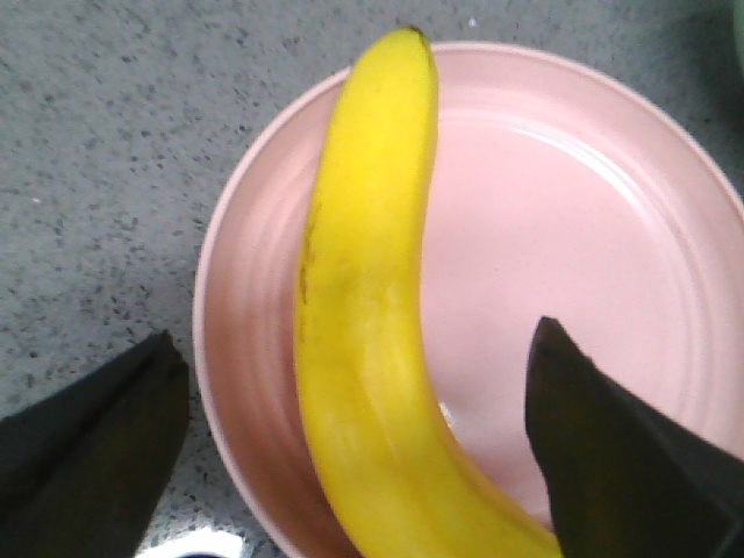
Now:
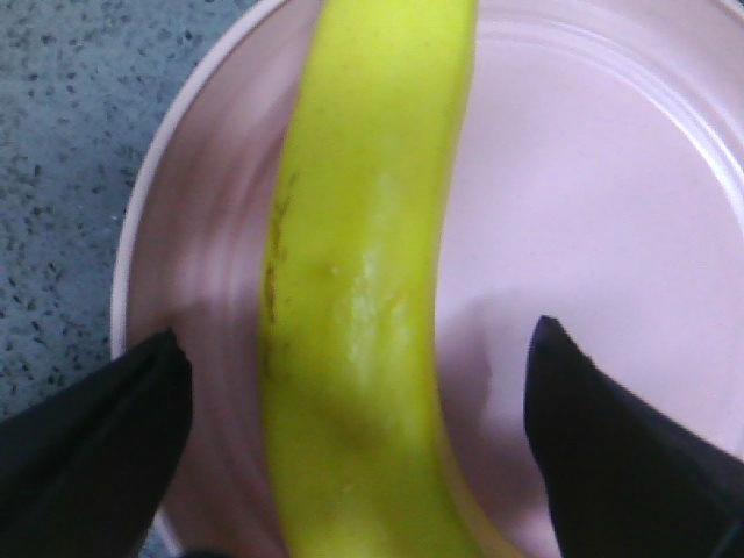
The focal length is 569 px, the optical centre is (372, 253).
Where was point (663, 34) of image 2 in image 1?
[580, 111]
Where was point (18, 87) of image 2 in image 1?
[123, 165]
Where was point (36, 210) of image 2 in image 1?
[133, 249]
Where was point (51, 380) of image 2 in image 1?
hidden
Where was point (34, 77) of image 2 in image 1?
[135, 158]
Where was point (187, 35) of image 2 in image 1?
[241, 128]
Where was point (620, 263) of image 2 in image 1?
[565, 277]
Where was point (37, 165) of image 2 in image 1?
[135, 217]
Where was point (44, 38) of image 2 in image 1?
[143, 133]
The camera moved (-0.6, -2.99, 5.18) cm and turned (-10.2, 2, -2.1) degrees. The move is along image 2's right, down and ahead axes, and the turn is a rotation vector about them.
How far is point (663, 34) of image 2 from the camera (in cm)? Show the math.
In image 1: (580, 111)
Lens distortion: small
Corrected for the turn = (580, 111) rotated by (10.2, -2, 2.1) degrees = (577, 8)
Disparity in x = 577 − 663 = -86 px
Pixels from centre = 577 − 372 = 205 px
Depth = (focal length × move right − pixels from centre × move ahead) ÷ disparity = (569 × (-0.6) − 205 × 5.18) ÷ (-86) = (-341.4 − 1061.9) ÷ (-86) = -1403.3 ÷ (-86) = 16.3 cm
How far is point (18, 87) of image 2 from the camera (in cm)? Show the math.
In image 1: (123, 165)
Lens distortion: small
Corrected for the turn = (123, 165) rotated by (10.2, -2, 2.1) degrees = (92, 44)
Disparity in x = 92 − 18 = 74 px
Pixels from centre = 92 − 372 = -280 px
Depth = (focal length × move right − pixels from centre × move ahead) ÷ disparity = (569 × (-0.6) − (-280) × 5.18) ÷ 74 = (-341.4 − (-1450.4)) ÷ 74 = 1109 ÷ 74 = 15.0 cm
